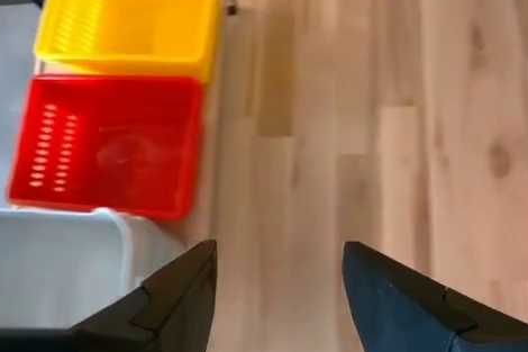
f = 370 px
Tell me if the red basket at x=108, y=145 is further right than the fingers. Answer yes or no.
No.
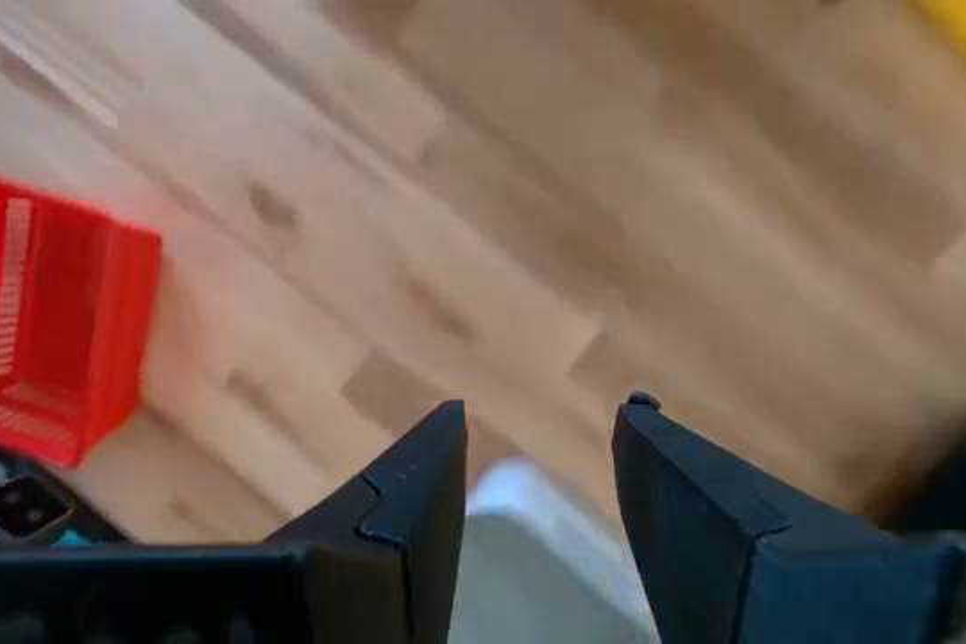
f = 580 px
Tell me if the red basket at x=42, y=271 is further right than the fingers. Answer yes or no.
No.
